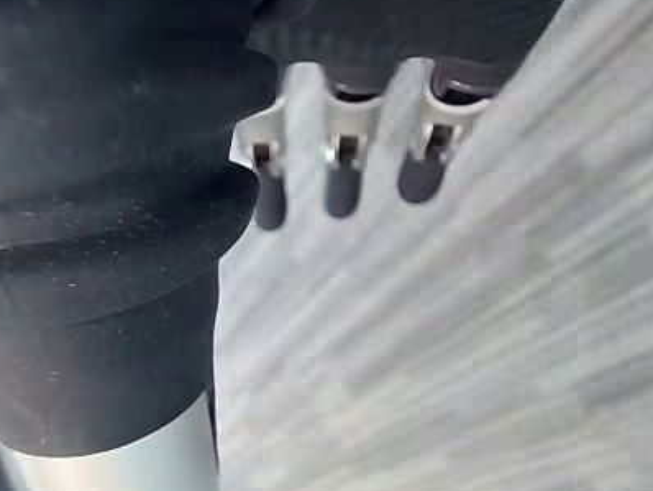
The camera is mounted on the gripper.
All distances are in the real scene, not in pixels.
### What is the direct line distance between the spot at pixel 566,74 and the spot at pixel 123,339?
About 58.5 centimeters.

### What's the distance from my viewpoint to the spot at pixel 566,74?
About 54.4 centimeters.

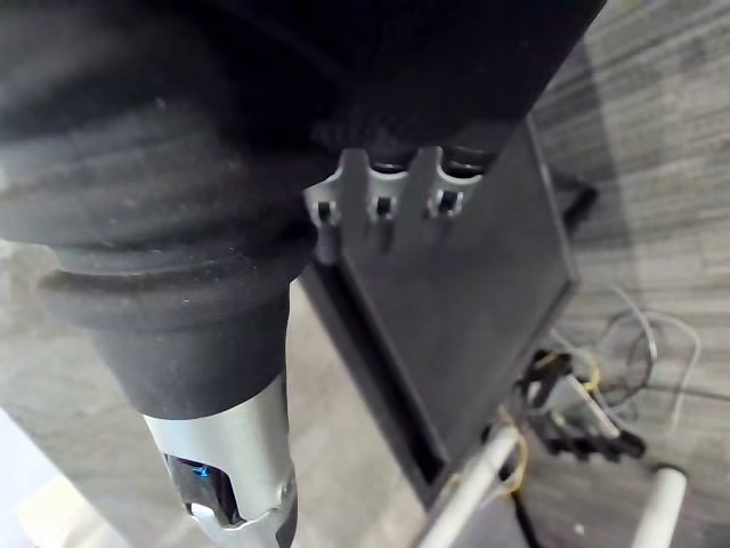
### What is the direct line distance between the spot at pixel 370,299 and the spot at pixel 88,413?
About 17.7 centimeters.

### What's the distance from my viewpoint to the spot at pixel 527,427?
About 96.5 centimeters.

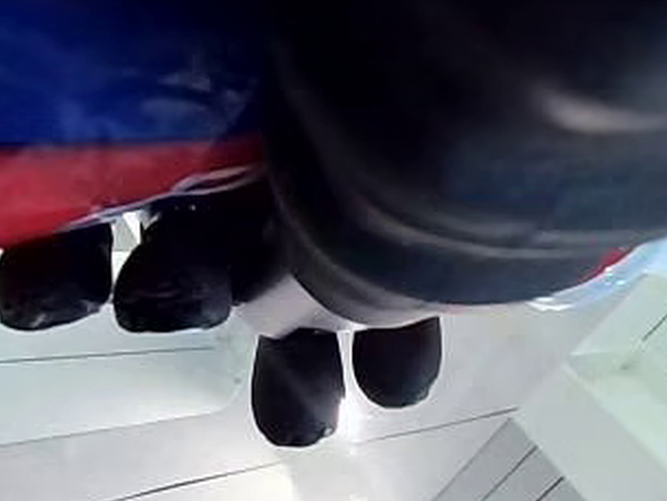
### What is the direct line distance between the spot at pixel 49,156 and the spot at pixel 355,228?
About 3.5 centimeters.

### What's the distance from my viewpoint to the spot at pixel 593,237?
About 6.5 centimeters.

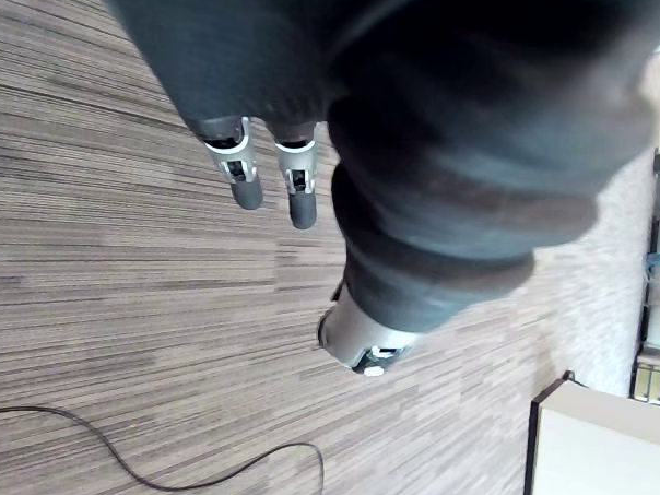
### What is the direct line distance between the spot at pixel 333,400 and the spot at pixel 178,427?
About 37.8 centimeters.

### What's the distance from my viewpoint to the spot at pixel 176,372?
About 59.9 centimeters.

